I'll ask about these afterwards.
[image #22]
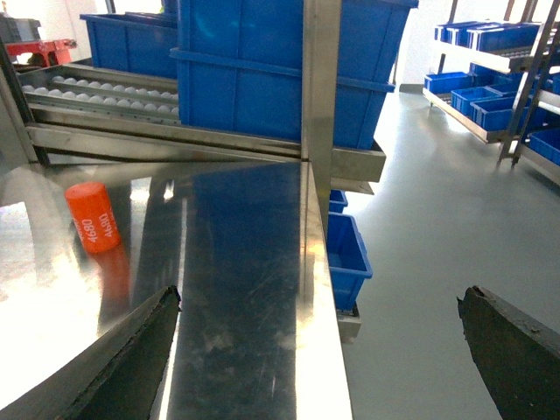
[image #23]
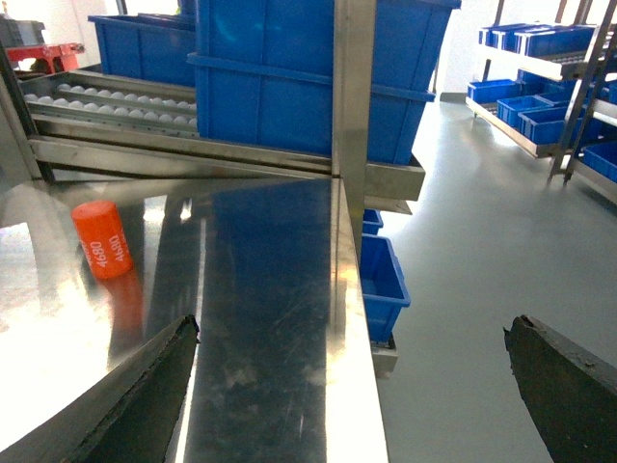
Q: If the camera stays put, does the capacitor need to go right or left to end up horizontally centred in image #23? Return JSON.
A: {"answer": "right"}
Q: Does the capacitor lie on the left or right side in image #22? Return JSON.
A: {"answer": "left"}
